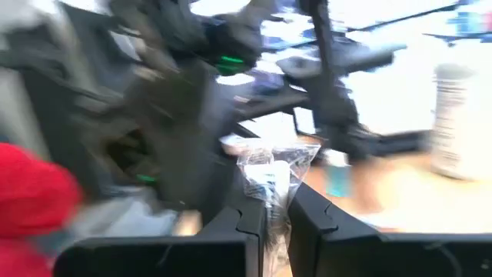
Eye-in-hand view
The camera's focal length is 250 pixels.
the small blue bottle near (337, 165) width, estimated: 4.1 cm
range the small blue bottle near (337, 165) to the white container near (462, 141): 20.6 cm
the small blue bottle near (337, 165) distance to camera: 45.7 cm
